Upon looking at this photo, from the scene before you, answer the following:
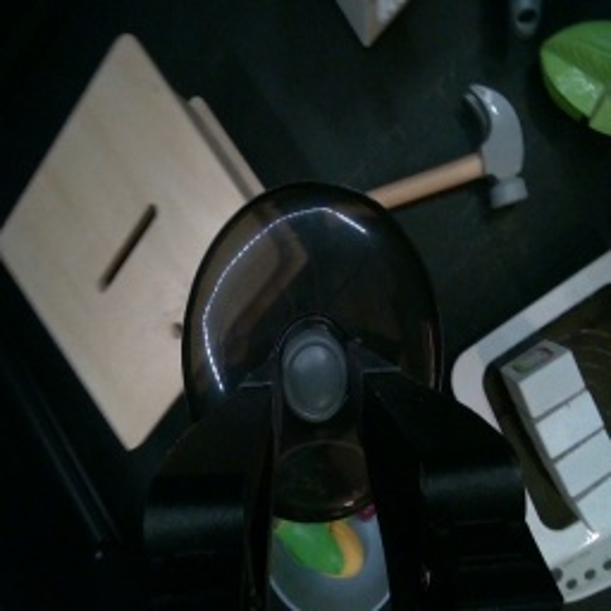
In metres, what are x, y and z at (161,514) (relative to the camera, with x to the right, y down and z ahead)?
(-0.027, 0.029, 0.070)

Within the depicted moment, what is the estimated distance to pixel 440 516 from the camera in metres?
0.071

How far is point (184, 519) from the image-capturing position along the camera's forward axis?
0.070 m

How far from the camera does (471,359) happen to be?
28.9 cm

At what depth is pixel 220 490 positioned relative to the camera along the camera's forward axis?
71 millimetres

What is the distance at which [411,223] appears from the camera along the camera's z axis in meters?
0.321

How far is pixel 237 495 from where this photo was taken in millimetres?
71

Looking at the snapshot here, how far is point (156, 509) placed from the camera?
7.0 cm

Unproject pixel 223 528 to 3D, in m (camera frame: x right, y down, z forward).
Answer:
(-0.016, 0.031, 0.070)

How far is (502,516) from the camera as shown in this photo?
0.071m

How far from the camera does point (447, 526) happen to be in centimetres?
7.1
